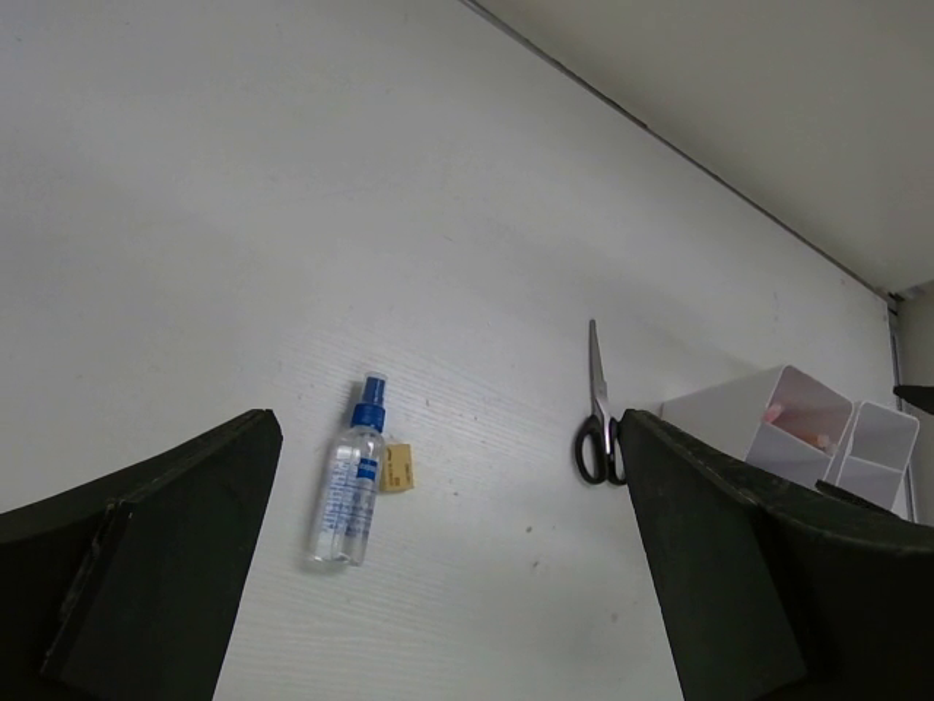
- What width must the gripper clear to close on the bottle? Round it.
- 3 cm
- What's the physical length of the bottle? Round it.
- 13 cm
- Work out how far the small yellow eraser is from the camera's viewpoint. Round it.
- 41 cm
